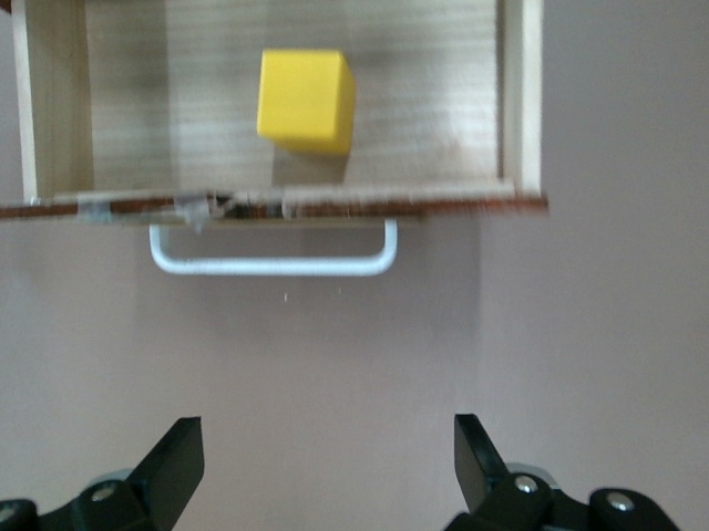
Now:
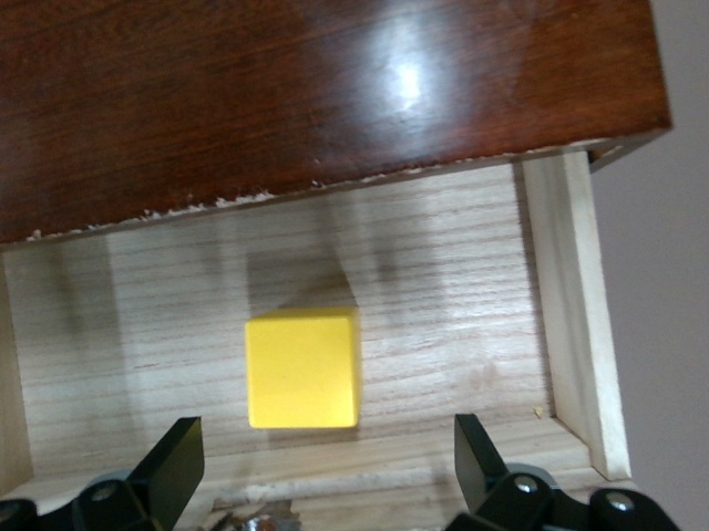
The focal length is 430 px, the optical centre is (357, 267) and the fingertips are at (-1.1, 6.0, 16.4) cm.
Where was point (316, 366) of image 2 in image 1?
[310, 87]
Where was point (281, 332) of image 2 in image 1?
[288, 61]
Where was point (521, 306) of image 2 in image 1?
[486, 95]
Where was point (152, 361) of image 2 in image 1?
[191, 115]
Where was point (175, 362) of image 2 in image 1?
[208, 118]
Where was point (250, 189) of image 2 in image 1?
out of view
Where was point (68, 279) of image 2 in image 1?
[132, 45]
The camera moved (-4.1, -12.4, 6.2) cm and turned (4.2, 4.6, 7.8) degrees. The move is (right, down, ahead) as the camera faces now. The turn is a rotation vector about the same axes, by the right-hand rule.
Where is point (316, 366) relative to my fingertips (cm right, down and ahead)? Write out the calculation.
Match in image 1: (310, 87)
Lens distortion: small
With the camera's turn undone = (310, 87) rotated by (-4.2, -4.6, -7.8) degrees = (255, 131)
Disparity in y = 131 − 366 = -235 px
Pixels from centre = 131 − 267 = -136 px
Depth = (focal length × move down − pixels from centre × move ahead) ÷ disparity = (430 × (-12.4) − (-136) × 6.2) ÷ (-235) = (-5332 − (-843.2)) ÷ (-235) = -4488.8 ÷ (-235) = 19.1 cm
Right of the camera = (x − centre x) × depth ÷ focal length = (316 − 357) × 19.1 ÷ 430 = -1.8 cm
Down from the camera = (y − centre y) × depth ÷ focal length = (366 − 267) × 19.1 ÷ 430 = 4.4 cm
From the fingertips = (right, down, depth) − fingertips = (-1.8, 4.4, 19.1) − (-1.1, 6.0, 16.4) = (-0.7, -1.6, 2.7) cm
If I closed now, would that point be between the fingertips? no
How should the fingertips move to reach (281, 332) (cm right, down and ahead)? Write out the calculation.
Match in image 1: (288, 61)
Lens distortion: small
With the camera's turn undone = (288, 61) rotated by (-4.2, -4.6, -7.8) degrees = (230, 108)
Disparity in y = 108 − 332 = -224 px
Pixels from centre = 108 − 267 = -159 px
Depth = (focal length × move down − pixels from centre × move ahead) ÷ disparity = (430 × (-12.4) − (-159) × 6.2) ÷ (-224) = (-5332 − (-985.8)) ÷ (-224) = -4346.2 ÷ (-224) = 19.4 cm
Right of the camera = (x − centre x) × depth ÷ focal length = (281 − 357) × 19.4 ÷ 430 = -3.4 cm
Down from the camera = (y − centre y) × depth ÷ focal length = (332 − 267) × 19.4 ÷ 430 = 2.9 cm
From the fingertips = (right, down, depth) − fingertips = (-3.4, 2.9, 19.4) − (-1.1, 6.0, 16.4) = (-2.3, -3.1, 3.0) cm
If I closed now, would that point be between the fingertips? no
